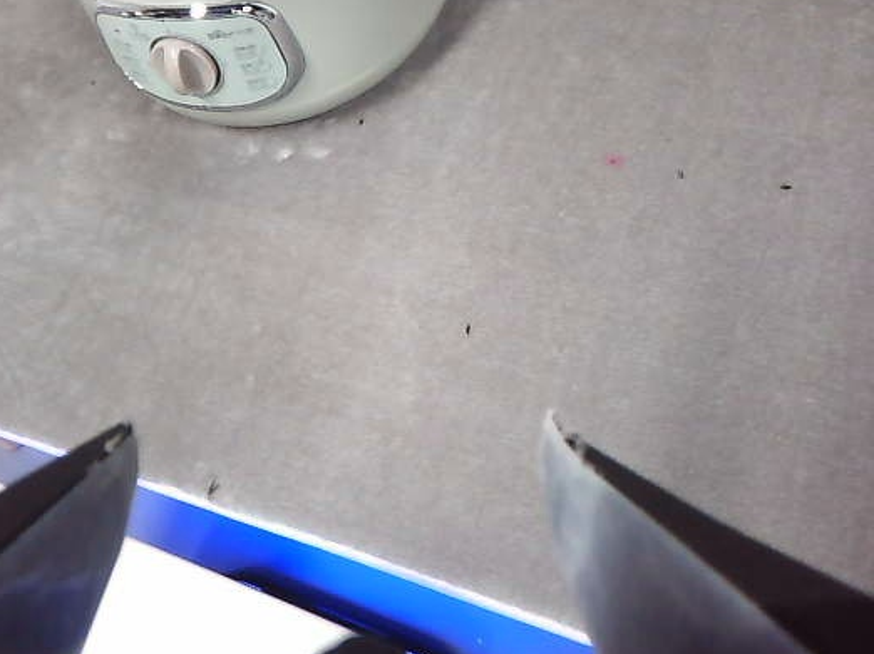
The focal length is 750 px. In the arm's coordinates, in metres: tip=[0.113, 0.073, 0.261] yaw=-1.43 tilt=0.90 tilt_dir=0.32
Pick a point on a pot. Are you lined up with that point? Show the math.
Pot: at (257, 24)
Spot straight below the gripper: (460, 613)
Offset right in the image ≈ -0.081 m
Offset up in the image ≈ 0.275 m
Image right, in the arm's axes = (cos(yaw), sin(yaw)) = (cos(-1.43), sin(-1.43)) = (0.140, -0.990)
Image up, in the arm's axes = (-sin(yaw), cos(yaw)) = (0.990, 0.140)
Move = offset right × image right + offset up × image up = -0.081 × (0.140, -0.990) + 0.275 × (0.990, 0.140) = (0.261, 0.119) m
New position = tip + move = (0.113, 0.073) + (0.261, 0.119) = (0.374, 0.192) m
Distance to move = √(0.261² + 0.119²) = 0.287 m
Lined up (within 0.02 m)? 0.287 ≥ 0.02, so no
